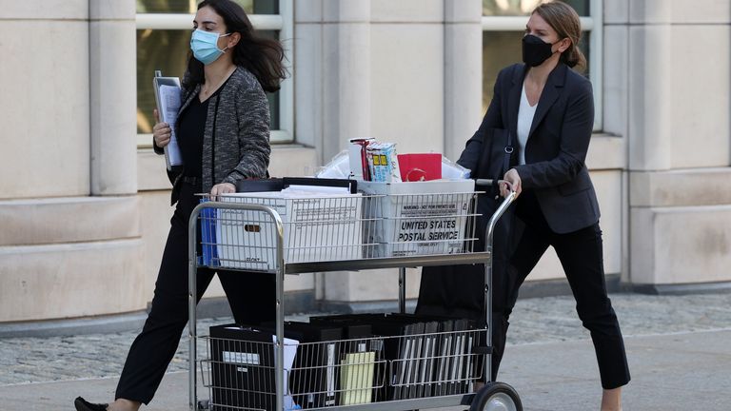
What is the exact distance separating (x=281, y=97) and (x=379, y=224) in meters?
10.3

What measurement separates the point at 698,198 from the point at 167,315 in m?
11.6

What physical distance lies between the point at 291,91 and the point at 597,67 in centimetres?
351

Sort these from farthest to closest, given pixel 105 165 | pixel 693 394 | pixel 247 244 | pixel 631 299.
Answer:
pixel 631 299
pixel 105 165
pixel 693 394
pixel 247 244

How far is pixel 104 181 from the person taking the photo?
19859mm

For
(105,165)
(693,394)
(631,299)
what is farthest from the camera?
(631,299)

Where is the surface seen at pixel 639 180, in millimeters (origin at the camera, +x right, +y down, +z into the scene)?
(2110, -195, 24375)

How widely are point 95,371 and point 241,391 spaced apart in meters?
5.22

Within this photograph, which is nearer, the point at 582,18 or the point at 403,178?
the point at 403,178

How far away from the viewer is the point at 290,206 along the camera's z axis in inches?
455

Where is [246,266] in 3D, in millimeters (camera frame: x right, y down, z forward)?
(-442, 229, 11781)

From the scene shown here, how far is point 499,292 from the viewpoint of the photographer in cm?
1354

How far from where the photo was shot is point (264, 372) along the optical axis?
39.0ft

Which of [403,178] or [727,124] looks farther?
[727,124]

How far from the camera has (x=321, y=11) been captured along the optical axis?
2197 centimetres

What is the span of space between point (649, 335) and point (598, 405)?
4.98 meters

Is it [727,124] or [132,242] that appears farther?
[727,124]

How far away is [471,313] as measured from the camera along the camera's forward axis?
13.4 meters

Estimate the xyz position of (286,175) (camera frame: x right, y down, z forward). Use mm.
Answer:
(-537, -202, 21344)

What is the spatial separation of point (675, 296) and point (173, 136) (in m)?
11.3

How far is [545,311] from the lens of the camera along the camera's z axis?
22.5 m

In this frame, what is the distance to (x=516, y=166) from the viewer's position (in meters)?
13.5

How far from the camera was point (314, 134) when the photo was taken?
22172 mm
